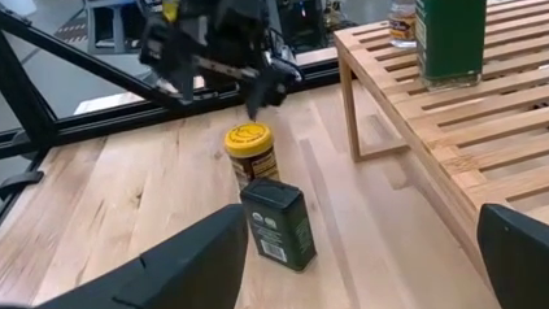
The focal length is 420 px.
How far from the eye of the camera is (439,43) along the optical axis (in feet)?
0.949

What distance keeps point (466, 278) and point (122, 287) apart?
0.361 metres

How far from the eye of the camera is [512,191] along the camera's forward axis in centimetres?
20.1

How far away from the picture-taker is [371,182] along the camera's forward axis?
0.501 meters

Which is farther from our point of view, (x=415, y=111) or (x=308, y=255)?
(x=308, y=255)

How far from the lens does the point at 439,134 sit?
25.9cm

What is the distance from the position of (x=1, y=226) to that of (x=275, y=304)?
428 mm

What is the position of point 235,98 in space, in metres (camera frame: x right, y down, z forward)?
(-0.066, -0.101, 0.768)

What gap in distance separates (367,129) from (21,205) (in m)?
0.508

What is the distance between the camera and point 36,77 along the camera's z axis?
31.47 inches

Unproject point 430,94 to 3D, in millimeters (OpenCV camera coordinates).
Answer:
(118, -46, 307)

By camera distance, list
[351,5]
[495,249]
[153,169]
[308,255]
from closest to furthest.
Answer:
[495,249], [308,255], [153,169], [351,5]

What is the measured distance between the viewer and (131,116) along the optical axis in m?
0.787

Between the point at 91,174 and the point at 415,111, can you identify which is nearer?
the point at 415,111

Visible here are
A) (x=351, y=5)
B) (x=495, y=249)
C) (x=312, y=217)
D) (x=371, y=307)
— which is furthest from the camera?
(x=351, y=5)

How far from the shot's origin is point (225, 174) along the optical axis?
59.1 cm

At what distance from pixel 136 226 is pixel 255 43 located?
26.4 cm

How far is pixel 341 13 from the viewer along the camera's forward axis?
12.132 feet

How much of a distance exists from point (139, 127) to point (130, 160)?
0.109 m

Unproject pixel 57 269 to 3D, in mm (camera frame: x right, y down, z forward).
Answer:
(-241, 129, 504)

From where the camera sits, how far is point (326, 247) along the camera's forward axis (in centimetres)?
43.1

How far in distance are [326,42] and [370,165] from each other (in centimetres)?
256.6

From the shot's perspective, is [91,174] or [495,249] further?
[91,174]
